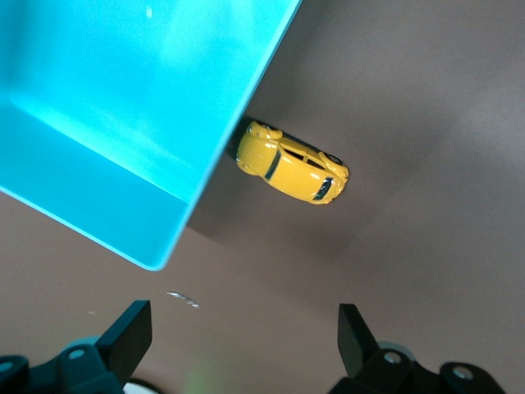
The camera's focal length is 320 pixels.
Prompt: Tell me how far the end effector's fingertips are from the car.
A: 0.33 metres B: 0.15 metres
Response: B

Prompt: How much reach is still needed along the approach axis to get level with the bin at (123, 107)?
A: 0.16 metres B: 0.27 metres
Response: A

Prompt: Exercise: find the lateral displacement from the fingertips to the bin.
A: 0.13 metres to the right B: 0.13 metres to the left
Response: B

